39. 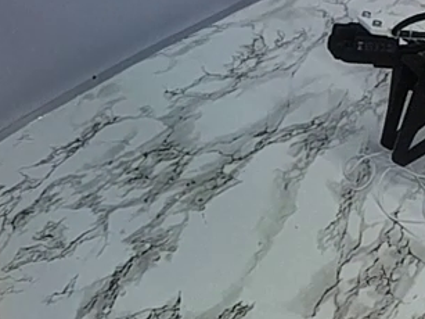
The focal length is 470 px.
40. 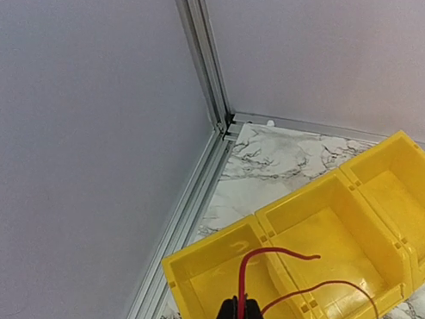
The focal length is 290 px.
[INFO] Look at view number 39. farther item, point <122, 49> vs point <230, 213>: point <122, 49>
